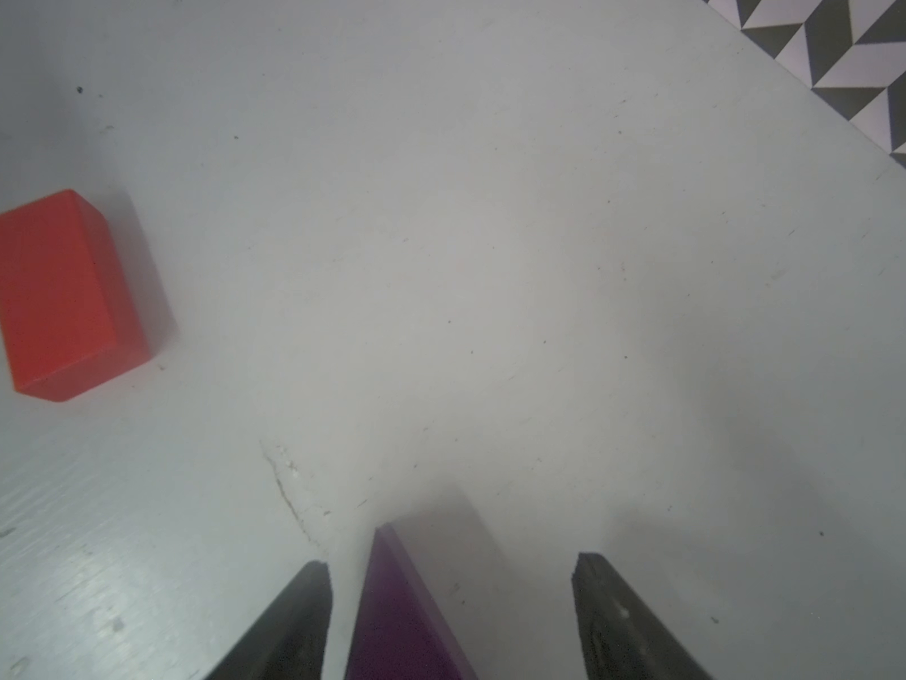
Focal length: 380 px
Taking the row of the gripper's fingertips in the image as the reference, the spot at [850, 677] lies below it.
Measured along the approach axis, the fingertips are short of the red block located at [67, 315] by 1.6 inches.
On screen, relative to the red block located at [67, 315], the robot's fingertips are lower.
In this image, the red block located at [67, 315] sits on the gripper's left.
